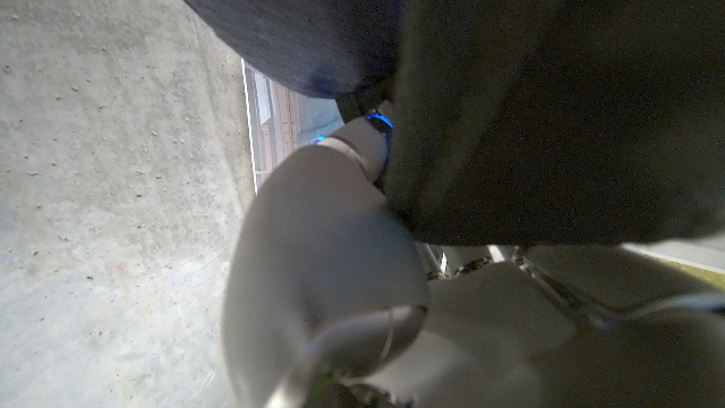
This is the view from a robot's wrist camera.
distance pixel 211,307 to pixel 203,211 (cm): 29
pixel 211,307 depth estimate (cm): 79
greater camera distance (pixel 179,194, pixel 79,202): pixel 179,194
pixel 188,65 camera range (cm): 64
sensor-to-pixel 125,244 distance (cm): 60
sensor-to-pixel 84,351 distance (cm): 58
